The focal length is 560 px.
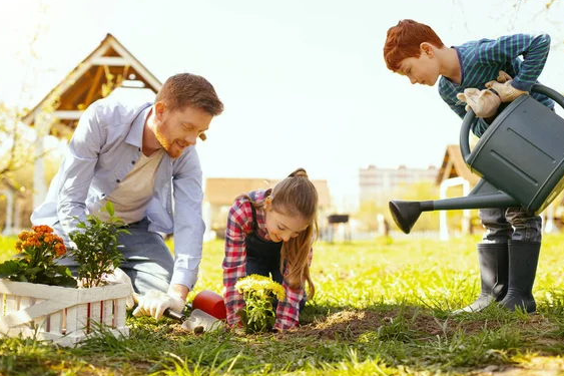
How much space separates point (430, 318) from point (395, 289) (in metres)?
1.34

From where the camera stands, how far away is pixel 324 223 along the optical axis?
28.7 metres

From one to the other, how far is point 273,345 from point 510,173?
123 centimetres

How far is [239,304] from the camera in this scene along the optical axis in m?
2.67

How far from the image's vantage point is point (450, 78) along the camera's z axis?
2764 mm

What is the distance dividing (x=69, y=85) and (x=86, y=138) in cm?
842

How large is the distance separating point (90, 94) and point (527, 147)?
11437 mm

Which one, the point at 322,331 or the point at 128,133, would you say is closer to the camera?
the point at 322,331

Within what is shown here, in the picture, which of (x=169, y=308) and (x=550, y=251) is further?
(x=550, y=251)

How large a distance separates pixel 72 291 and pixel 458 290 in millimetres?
2350

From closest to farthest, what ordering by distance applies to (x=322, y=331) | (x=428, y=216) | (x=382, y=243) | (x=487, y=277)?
(x=322, y=331) → (x=487, y=277) → (x=382, y=243) → (x=428, y=216)

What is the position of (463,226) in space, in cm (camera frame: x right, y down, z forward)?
(587, 123, 1803)

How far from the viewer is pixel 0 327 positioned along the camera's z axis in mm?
2173

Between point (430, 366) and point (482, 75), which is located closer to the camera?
point (430, 366)

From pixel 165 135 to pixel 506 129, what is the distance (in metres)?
1.63

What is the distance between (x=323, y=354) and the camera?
2.06m

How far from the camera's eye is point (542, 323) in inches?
90.5

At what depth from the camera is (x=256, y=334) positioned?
2.54 m

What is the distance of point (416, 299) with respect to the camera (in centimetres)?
332

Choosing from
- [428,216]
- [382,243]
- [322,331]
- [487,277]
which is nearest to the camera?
[322,331]

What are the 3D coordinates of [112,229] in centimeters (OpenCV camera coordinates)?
(-69, 17, 229)

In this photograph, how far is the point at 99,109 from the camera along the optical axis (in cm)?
312

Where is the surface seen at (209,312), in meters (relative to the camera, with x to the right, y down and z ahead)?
(-0.37, 0.63, 2.85)
